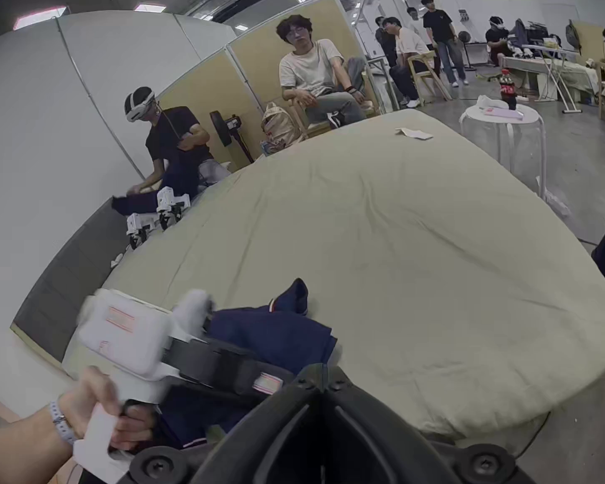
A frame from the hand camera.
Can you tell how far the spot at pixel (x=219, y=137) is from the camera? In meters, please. Approx. 2.029 m.
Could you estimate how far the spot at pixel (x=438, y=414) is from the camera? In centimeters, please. Approx. 15.3 cm.
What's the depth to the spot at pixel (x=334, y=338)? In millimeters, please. Approx. 251 mm.
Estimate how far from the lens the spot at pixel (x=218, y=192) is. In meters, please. Approx. 1.106 m.
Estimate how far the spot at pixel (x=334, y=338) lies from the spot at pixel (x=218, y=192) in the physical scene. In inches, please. Approx. 40.4 in.
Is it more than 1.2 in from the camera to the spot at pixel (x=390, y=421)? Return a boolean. True
